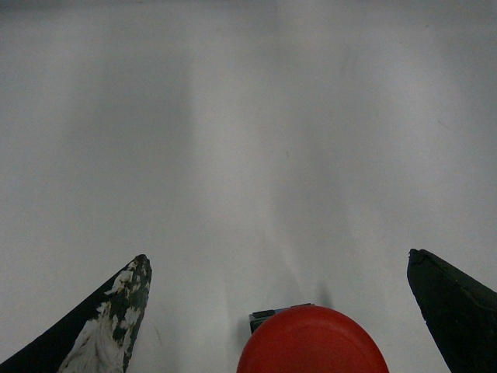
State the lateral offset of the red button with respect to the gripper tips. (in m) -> Right: 0.004 m
